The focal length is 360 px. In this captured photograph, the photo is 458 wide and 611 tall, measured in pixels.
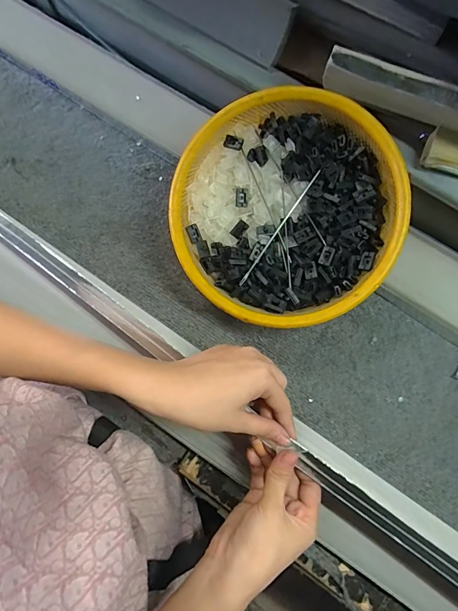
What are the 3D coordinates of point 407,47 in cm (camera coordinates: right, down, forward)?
(17.7, -25.6, 35.7)

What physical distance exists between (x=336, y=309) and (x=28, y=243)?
1.111 feet

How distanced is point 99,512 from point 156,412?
0.251 feet

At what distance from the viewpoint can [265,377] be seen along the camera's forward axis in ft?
0.94

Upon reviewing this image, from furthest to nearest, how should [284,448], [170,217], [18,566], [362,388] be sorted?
[362,388] → [170,217] → [284,448] → [18,566]

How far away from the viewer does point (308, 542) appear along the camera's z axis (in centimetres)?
30.6

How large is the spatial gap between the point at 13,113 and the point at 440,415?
0.67m

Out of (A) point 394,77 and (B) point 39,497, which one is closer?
(B) point 39,497

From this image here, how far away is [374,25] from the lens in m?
0.37

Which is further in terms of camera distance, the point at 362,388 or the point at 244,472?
the point at 362,388

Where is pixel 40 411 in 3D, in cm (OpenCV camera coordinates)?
(-12.6, 7.1, 24.1)

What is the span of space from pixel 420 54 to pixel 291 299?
0.27 m

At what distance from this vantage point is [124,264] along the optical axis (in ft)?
1.48

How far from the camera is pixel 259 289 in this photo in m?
0.39

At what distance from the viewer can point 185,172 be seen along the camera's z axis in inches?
14.77

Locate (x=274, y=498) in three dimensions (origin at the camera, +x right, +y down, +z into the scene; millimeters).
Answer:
(38, 162, 302)

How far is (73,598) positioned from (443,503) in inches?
14.77

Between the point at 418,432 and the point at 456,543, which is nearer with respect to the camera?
the point at 456,543

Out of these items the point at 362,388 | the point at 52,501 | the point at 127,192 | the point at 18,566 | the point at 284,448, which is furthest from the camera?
the point at 127,192

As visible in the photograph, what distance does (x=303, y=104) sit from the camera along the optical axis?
365 mm

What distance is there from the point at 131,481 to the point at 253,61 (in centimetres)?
47.6

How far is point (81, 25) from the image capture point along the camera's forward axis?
49.1cm

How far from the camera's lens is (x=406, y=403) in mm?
413
